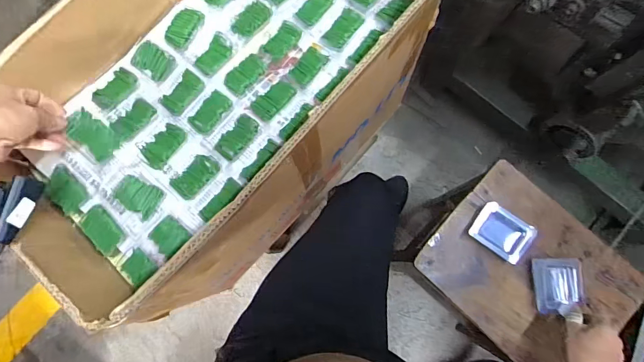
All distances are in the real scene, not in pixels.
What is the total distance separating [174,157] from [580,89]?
84.1cm

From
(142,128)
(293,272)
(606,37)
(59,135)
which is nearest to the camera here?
(59,135)

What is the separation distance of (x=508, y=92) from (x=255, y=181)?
96.0cm

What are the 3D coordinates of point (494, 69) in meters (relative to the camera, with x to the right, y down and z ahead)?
(0.519, -0.337, 1.130)

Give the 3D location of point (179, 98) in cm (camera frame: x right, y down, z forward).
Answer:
(-20.6, -11.9, 54.0)

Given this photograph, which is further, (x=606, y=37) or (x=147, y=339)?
(x=147, y=339)

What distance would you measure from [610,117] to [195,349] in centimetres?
116.3

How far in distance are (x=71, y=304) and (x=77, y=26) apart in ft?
1.119

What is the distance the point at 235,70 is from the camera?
54.7cm

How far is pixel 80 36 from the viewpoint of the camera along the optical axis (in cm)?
49.6

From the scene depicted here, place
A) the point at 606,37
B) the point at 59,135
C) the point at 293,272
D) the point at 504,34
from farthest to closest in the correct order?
the point at 504,34 > the point at 606,37 > the point at 293,272 > the point at 59,135

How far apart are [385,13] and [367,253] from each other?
38.5 centimetres

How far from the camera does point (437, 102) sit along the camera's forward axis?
1.149 m

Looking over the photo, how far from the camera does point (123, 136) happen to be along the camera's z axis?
0.526 meters

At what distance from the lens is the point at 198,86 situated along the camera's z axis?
544 millimetres

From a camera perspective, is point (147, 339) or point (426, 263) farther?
point (147, 339)

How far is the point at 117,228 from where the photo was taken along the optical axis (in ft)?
1.615

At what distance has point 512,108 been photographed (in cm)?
109.1

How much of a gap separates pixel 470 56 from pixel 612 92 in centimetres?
39.2

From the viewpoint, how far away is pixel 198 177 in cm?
50.3

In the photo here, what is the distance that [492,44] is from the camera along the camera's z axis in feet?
3.659

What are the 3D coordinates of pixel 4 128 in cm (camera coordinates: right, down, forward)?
(-31.0, -5.2, 36.7)
